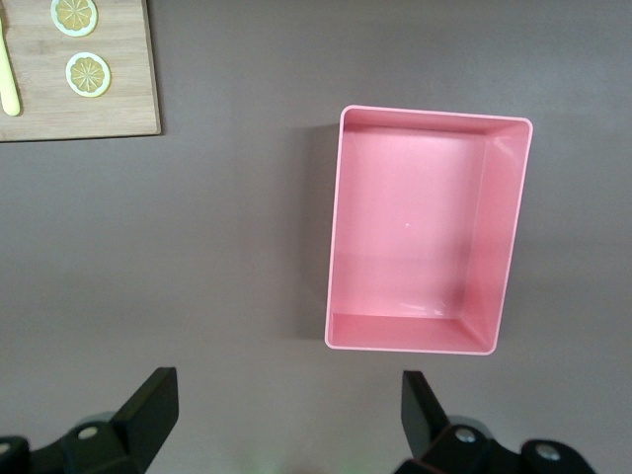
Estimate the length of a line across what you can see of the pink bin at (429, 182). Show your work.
Physical span: about 25.1 cm
Edge pixels: (333, 226), (513, 239)
Span in the image = sqrt((513 - 333)^2 + (239 - 226)^2) = 180 px
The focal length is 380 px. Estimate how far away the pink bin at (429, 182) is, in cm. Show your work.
Depth = focal length * physical span / span in the image = 380 * 25.1 / 180 = 53.0 cm
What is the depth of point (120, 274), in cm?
59.8
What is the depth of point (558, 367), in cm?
64.6
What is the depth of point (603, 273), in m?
0.613
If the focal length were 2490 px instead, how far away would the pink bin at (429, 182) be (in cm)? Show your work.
Depth = focal length * physical span / span in the image = 2490 * 25.1 / 180 = 347.2 cm
